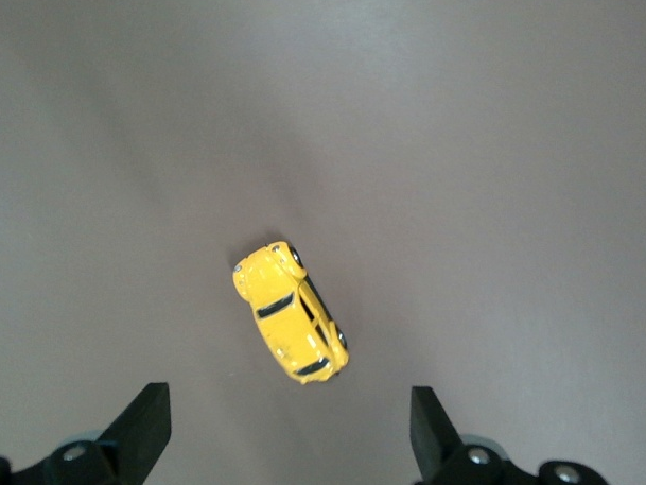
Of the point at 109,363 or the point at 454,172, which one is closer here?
the point at 454,172

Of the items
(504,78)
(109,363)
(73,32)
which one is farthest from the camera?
(109,363)

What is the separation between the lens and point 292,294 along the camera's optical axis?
271 mm

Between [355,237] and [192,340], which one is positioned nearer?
[355,237]

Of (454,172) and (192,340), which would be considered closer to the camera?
(454,172)

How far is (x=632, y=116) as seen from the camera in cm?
26.0

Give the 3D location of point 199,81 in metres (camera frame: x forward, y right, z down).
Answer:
(0.285, -0.086, -0.112)

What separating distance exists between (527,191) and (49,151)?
1.134 ft

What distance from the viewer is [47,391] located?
0.339 meters

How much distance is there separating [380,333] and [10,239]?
298mm

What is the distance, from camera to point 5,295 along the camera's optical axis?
32.9 centimetres

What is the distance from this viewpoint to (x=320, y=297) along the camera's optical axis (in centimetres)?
30.1

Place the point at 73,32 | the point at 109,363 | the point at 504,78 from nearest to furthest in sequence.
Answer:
the point at 504,78, the point at 73,32, the point at 109,363

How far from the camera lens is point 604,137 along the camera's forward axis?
0.263 meters

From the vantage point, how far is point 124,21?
284 mm

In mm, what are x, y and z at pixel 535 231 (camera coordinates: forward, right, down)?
(277, 144, -7)

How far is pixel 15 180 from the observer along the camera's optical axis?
312 millimetres

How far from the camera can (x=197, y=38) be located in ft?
0.920

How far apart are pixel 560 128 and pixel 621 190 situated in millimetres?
57

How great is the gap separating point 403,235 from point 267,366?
144mm

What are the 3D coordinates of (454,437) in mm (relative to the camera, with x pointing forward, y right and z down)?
(115, 37, 55)

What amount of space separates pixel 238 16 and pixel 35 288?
261 millimetres

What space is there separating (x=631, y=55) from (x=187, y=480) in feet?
1.463
